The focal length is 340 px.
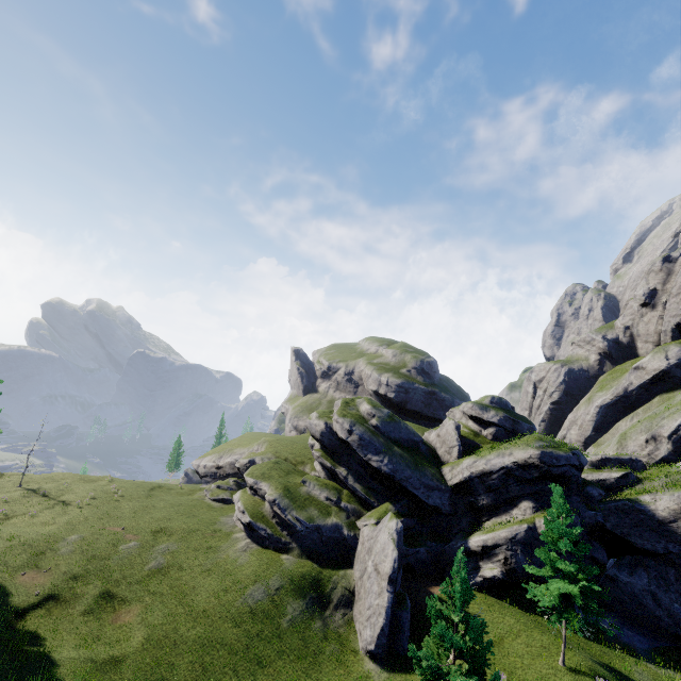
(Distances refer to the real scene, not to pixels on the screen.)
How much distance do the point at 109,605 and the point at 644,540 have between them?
137 ft

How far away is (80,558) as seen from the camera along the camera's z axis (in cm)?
2772

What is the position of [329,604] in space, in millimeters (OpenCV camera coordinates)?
(-932, 22047, 28391)

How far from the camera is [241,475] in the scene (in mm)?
50781

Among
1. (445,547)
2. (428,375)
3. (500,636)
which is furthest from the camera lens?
(428,375)

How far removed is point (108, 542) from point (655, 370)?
74.4m

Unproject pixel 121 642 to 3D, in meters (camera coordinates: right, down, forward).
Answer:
(-14.09, 19.44, 21.94)

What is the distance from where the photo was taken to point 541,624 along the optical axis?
2525 cm

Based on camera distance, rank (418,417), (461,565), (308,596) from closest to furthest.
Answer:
(461,565) → (308,596) → (418,417)

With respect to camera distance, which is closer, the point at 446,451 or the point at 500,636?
the point at 500,636

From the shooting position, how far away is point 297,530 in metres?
32.8

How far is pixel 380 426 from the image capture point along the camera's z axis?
3769 centimetres

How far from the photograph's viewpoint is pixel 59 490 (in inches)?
1582

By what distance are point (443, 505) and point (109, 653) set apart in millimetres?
26938

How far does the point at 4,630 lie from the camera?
792 inches

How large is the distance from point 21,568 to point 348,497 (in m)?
26.9

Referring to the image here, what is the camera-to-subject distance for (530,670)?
21.3 m

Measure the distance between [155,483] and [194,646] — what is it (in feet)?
93.8

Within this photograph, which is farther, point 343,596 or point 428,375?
point 428,375

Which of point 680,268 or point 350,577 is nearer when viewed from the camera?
point 350,577

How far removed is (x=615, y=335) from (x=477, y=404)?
4379 centimetres

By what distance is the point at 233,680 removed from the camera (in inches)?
842

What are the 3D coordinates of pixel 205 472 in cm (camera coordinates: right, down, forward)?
(-2140, 2106, 5412)
